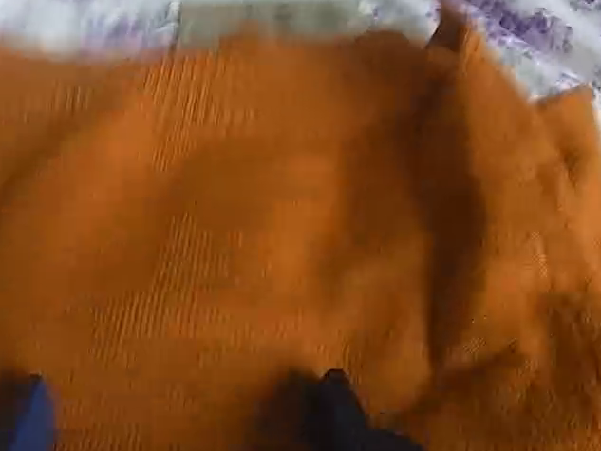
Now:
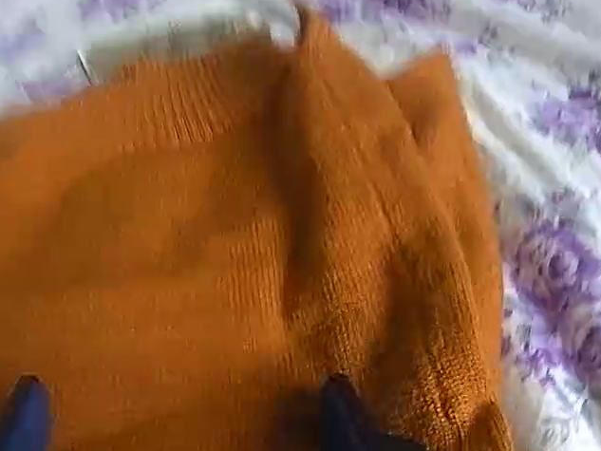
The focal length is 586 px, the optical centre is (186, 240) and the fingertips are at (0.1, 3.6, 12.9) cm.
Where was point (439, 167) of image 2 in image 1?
[589, 214]
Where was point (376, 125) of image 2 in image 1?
[535, 158]
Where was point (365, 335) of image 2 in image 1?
[523, 385]
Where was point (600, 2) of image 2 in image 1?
out of view
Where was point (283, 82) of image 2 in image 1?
[437, 90]
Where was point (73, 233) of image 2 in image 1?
[174, 201]
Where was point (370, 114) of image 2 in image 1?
[529, 144]
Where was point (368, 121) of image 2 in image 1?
[527, 151]
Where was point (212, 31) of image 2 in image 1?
[324, 14]
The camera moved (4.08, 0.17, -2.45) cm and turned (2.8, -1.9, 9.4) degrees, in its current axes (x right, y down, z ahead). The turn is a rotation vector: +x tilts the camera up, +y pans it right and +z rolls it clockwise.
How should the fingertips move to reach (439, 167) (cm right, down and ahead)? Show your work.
Match in image 1: (589, 214)
Lens distortion: too large to triangulate
Depth ≈ 15.3 cm
Right of the camera ≈ 7.1 cm
Down from the camera ≈ -2.0 cm
From the fingertips = (right, down, depth) − fingertips = (7.1, -2.0, 15.3) − (0.1, 3.6, 12.9) = (7.0, -5.6, 2.4) cm
Would the fingertips close on that exact spot? no
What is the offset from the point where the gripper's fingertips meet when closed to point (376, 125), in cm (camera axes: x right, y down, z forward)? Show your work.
Match in image 1: (535, 158)
Lens distortion: too large to triangulate
Depth ≈ 16.0 cm
Right of the camera ≈ 5.5 cm
Down from the camera ≈ -3.3 cm
From the fingertips = (right, down, depth) − fingertips = (5.5, -3.3, 16.0) − (0.1, 3.6, 12.9) = (5.4, -6.9, 3.1) cm
Would the fingertips close on that exact spot? no
